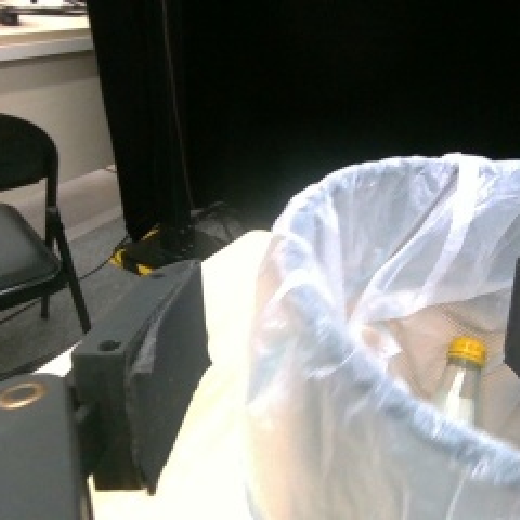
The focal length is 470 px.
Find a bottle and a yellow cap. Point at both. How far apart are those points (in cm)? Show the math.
Bottle: pixel (456, 395), depth ≈ 35.0 cm
Yellow cap: pixel (466, 347), depth ≈ 35.6 cm
Difference across the image ≈ 3.6 cm
Depth difference = 35.6 - 35.0 = 0.6 cm
Distance = √(difference across the image² + depth difference²) = √(3.6² + 0.6²) = 3.6 cm
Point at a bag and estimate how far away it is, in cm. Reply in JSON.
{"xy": [401, 237], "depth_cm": 30.5}
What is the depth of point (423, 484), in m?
0.134
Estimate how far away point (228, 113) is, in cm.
164.7
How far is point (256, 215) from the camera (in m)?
1.832
